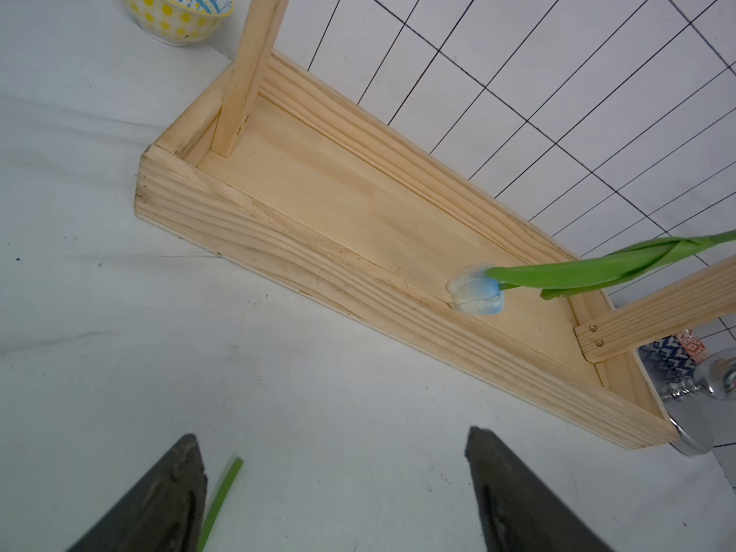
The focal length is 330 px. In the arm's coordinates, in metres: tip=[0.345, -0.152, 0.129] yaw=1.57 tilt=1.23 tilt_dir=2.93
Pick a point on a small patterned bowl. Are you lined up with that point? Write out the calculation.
Small patterned bowl: pixel (192, 13)
Going straight down, the gripper lands at: (211, 494)
Gap right in the image: about -0.107 m
Gap up in the image: about 0.334 m
Image right, in the arm's axes = (cos(yaw), sin(yaw)) = (cos(1.57), sin(1.57)) = (0.001, 1.000)
Image up, in the arm's axes = (-sin(yaw), cos(yaw)) = (-1.000, 0.001)
Move = gap right * image right + gap up * image up = -0.107 * (0.001, 1.000) + 0.334 * (-1.000, 0.001) = (-0.334, -0.107) m
Goal = tip + move = (0.345, -0.152) + (-0.334, -0.107) = (0.011, -0.259) m
Length of the move = sqrt((-0.334)^2 + (-0.107)^2) = 0.351 m
Lined up (within 0.02 m)? 0.351 >= 0.02, so no
